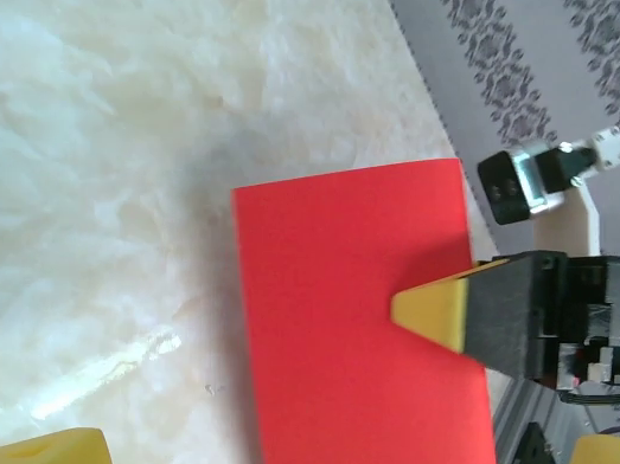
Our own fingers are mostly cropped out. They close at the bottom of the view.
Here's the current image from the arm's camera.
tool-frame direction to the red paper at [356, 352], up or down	down
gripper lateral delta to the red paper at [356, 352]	0.8 centimeters right
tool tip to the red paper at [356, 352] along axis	11.9 centimeters
